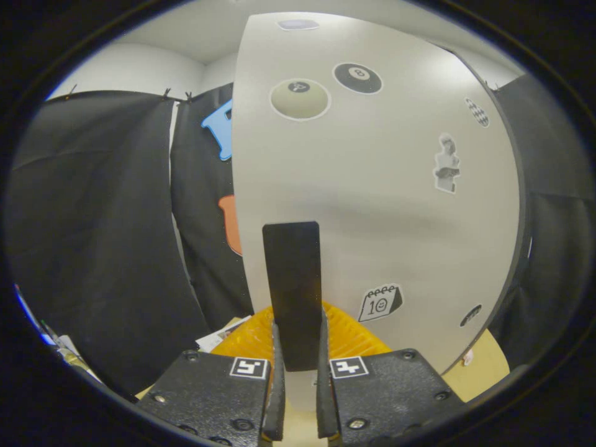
Depth ordering question: the spot at pixel [133, 284] in front of the spot at pixel [174, 230] relative to the camera? Write 1 for yes and 0 for no. 1
Let me know the depth of the spot at pixel [209, 301]. I need it in inches. 35.0
Let me know the depth of the spot at pixel [139, 233]. I need it in inches. 26.9
If I'm looking through this camera, how far away is the spot at pixel [180, 329], in inches? 29.4
